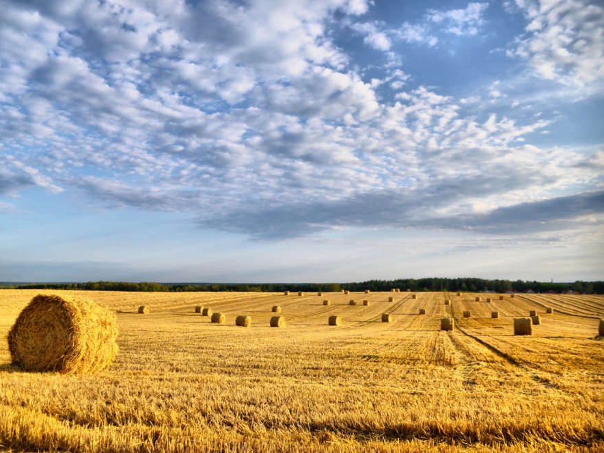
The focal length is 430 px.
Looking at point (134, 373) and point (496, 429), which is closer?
point (496, 429)

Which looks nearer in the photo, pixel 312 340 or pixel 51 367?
pixel 51 367

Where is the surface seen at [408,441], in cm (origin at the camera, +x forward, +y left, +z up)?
(493, -119, -242)

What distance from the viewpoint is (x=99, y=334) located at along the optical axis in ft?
35.0

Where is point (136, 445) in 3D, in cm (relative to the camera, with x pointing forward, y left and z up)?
(449, 173, -230)

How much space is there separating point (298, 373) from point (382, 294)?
57052 millimetres

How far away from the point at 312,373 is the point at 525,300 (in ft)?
173

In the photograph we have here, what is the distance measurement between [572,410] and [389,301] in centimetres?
4648

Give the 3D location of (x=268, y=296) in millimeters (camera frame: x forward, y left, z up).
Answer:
(58501, 4511, -9565)

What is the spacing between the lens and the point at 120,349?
13.7 meters

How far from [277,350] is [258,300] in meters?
37.7

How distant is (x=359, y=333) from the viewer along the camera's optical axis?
860 inches

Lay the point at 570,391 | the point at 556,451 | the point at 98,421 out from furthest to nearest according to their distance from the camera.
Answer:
1. the point at 570,391
2. the point at 98,421
3. the point at 556,451

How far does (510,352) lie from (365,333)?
7.87 meters

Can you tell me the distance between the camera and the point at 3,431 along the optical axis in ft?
15.7

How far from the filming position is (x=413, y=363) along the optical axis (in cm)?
1192

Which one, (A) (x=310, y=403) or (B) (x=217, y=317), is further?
(B) (x=217, y=317)

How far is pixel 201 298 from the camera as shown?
50.2 meters

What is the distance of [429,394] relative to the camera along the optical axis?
7445mm

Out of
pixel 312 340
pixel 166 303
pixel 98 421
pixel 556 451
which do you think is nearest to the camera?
pixel 556 451

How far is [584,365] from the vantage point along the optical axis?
38.1 feet

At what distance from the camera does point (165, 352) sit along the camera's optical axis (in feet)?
43.2

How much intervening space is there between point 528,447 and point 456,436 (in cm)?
77
